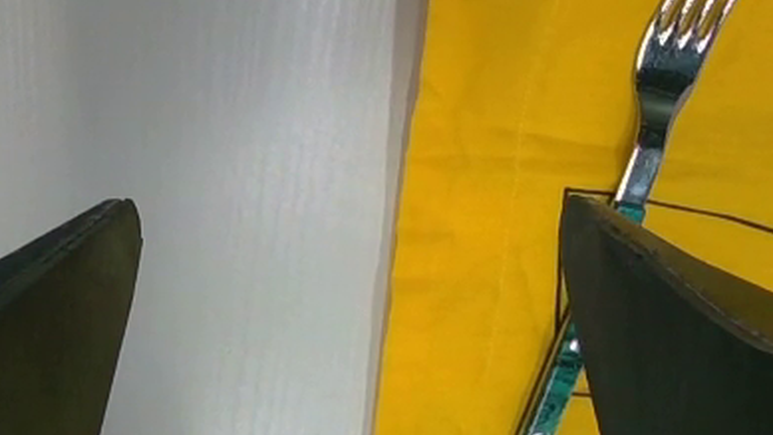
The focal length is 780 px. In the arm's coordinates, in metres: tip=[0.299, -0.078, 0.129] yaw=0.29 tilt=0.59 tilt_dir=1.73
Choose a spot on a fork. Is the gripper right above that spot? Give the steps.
Fork: pixel (678, 38)
Spot straight below the gripper: (320, 80)
Gap right in the image ≈ 0.119 m
Gap up in the image ≈ 0.013 m
Image right, in the arm's axes = (cos(yaw), sin(yaw)) = (cos(0.29), sin(0.29)) = (0.958, 0.286)
Image up, in the arm's axes = (-sin(yaw), cos(yaw)) = (-0.286, 0.958)
Move = gap right × image right + gap up × image up = 0.119 × (0.958, 0.286) + 0.013 × (-0.286, 0.958) = (0.110, 0.046) m
Target = tip + move = (0.299, -0.078) + (0.110, 0.046) = (0.409, -0.032) m
Distance to move = √(0.110² + 0.046²) = 0.119 m
Lined up (within 0.02 m)? 0.119 ≥ 0.02, so no
